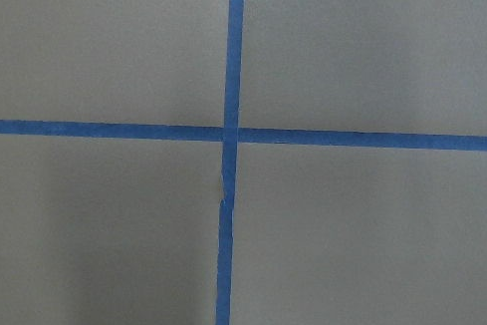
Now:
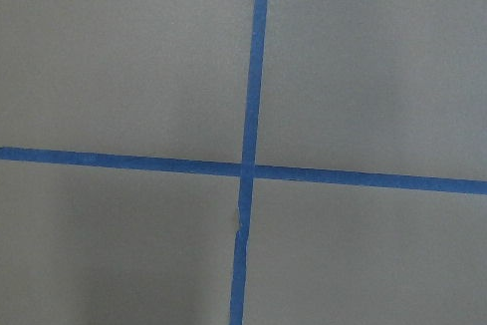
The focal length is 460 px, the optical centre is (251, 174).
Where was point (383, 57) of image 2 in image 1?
[377, 3]
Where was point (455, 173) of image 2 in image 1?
[459, 129]
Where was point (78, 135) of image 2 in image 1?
[45, 102]
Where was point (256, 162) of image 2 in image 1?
[239, 124]
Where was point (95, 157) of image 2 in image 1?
[64, 125]
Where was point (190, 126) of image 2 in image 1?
[166, 88]
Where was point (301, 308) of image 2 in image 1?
[293, 281]
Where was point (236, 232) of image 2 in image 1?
[221, 202]
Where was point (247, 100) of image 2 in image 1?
[227, 57]
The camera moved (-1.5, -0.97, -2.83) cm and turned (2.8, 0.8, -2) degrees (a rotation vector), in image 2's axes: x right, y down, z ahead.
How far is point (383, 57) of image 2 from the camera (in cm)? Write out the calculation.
Same point in image 1: (377, 3)
Lens distortion: small
With the camera's turn undone = (377, 3) rotated by (-2.8, -0.8, 2) degrees = (373, 33)
Parallax in y = 33 − 57 = -24 px
Pixels from centre = 33 − 174 = -141 px
Depth = (focal length × move down − pixels from centre × move ahead) / parallax = (460 × (-0.97) − (-141) × (-2.83)) / (-24) = (-446.2 − 399.03) / (-24) = -845.23 / (-24) = 35.2 cm
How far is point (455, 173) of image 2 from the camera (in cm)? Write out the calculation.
Same point in image 1: (459, 129)
Lens distortion: small
With the camera's turn undone = (459, 129) rotated by (-2.8, -0.8, 2) degrees = (452, 159)
Parallax in y = 159 − 173 = -14 px
Pixels from centre = 159 − 174 = -15 px
Depth = (focal length × move down − pixels from centre × move ahead) / parallax = (460 × (-0.97) − (-15) × (-2.83)) / (-14) = (-446.2 − 42.45) / (-14) = -488.65 / (-14) = 34.9 cm
